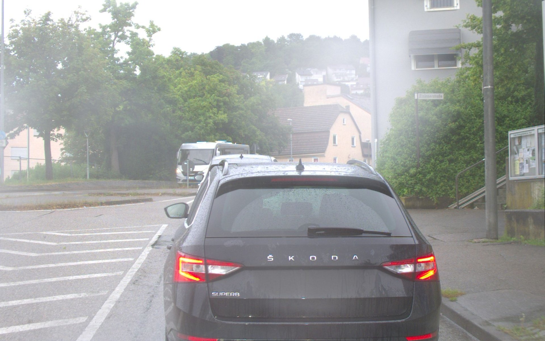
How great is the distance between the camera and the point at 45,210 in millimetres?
25906

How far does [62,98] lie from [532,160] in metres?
27.9

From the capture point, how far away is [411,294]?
5.31 m

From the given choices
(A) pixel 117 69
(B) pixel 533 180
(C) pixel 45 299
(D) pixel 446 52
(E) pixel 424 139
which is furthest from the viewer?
(A) pixel 117 69

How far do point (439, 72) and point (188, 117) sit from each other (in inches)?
1171

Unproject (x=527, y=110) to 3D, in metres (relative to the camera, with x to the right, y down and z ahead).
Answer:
(6.73, -1.48, 25.44)

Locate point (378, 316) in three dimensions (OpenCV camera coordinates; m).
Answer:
(0.58, 0.80, 5.25)

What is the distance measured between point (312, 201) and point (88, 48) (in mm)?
41020

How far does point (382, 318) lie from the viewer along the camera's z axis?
518 centimetres

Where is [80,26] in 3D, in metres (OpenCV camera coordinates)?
(-9.21, -6.75, 47.09)

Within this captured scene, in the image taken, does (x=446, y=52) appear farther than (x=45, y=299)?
Yes

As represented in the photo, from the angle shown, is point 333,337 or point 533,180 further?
point 533,180

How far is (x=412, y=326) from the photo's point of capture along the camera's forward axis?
526cm

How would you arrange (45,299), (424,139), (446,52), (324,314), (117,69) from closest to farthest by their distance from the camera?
1. (324,314)
2. (45,299)
3. (424,139)
4. (446,52)
5. (117,69)

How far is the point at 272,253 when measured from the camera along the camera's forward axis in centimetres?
530

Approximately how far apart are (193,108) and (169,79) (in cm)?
630

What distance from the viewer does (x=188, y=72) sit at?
67.6 metres

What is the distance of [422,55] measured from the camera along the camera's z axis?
1310 inches

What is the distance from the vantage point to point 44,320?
8952 millimetres

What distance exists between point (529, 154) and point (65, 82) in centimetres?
2787

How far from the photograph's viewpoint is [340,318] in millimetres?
5244

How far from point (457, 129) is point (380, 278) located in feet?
64.9
